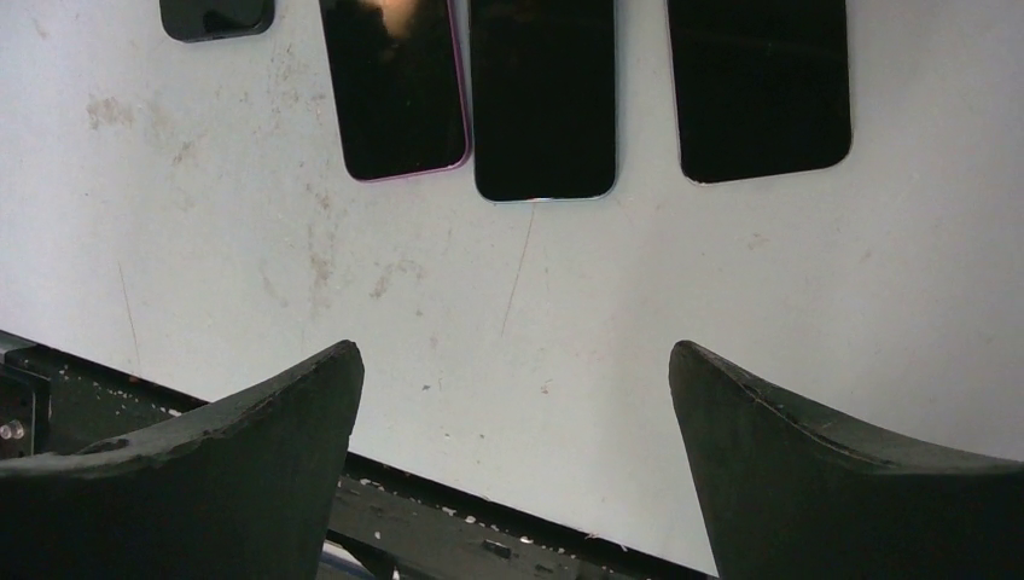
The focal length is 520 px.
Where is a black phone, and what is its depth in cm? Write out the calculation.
Location: (758, 48)
Edges: (675, 92), (848, 83)
Size in the image = sqrt((848 - 675)**2 + (92 - 83)**2) = 173 px
Physical size ~ 7.0 cm
Depth = focal length * physical size / size in the image = 520 * 7.0 / 173 = 21.0 cm
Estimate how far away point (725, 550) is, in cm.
11.1
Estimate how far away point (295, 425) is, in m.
0.106
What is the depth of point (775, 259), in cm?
23.7
